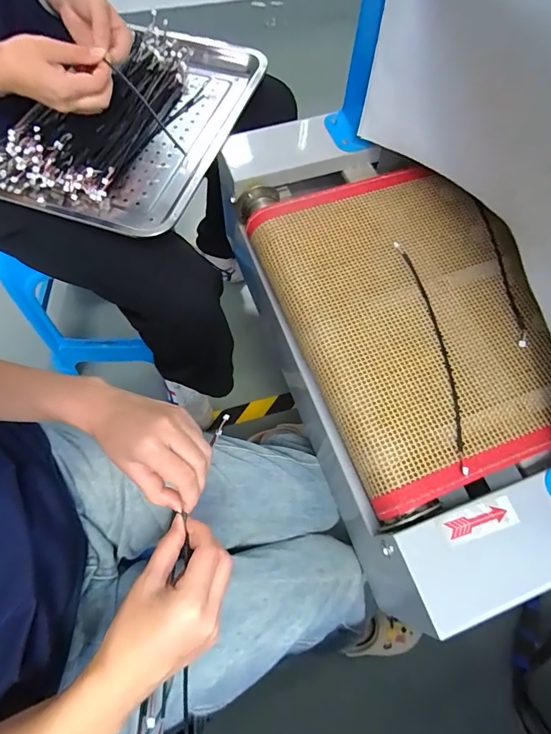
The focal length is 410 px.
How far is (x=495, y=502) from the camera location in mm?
376

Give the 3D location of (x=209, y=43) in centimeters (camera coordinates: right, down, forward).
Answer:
(-10.6, -52.2, 66.1)

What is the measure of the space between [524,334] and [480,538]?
0.236 meters

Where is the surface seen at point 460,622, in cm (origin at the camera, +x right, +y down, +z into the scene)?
(15.4, 21.2, 34.0)

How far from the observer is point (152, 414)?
326 millimetres

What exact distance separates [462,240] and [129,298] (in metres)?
0.452

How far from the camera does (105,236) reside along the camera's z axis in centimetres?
53.7

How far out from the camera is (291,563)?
0.479 meters

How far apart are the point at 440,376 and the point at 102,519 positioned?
1.278 feet

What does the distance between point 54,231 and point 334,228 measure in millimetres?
372

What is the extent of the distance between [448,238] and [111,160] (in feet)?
1.484

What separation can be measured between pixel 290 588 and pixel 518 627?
71.6 cm

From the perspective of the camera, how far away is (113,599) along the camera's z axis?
1.343 ft

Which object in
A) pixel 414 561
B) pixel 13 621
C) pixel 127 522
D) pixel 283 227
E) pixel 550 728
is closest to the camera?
pixel 13 621

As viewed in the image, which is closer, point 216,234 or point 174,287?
point 174,287

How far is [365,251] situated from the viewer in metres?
0.509

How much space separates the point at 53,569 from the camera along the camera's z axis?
1.150 ft

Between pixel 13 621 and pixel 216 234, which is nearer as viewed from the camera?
pixel 13 621

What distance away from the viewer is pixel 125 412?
33.3 cm

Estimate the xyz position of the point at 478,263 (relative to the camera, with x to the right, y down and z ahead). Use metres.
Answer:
(0.248, -0.127, 0.502)

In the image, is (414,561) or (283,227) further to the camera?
(283,227)

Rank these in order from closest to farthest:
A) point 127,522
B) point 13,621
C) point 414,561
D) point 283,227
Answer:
point 13,621, point 414,561, point 127,522, point 283,227

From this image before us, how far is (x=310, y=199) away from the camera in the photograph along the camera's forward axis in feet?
1.734
